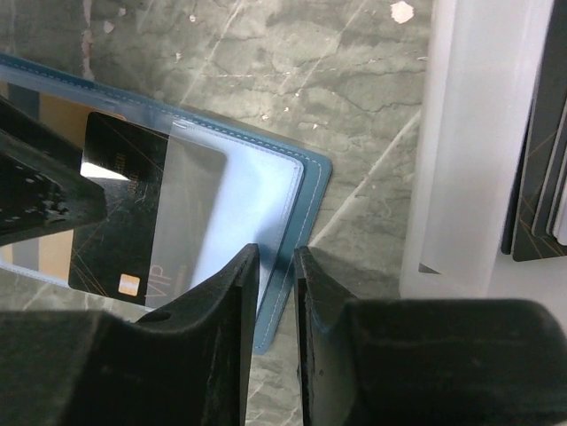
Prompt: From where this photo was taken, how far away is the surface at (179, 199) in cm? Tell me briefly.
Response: Looks like 15.3 cm.

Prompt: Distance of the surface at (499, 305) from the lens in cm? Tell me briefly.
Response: Around 3.4 cm.

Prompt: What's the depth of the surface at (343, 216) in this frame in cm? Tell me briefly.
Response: It's roughly 14.6 cm from the lens.

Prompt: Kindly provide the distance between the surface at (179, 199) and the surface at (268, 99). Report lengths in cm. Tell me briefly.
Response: I get 5.8 cm.

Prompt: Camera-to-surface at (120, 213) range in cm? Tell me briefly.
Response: 15.8 cm, roughly.

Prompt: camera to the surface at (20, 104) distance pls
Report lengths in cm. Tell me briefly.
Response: Looks like 14.7 cm.

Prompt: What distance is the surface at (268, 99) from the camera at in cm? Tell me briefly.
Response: It's 13.5 cm away.

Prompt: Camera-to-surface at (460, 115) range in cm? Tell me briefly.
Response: Roughly 9.2 cm.

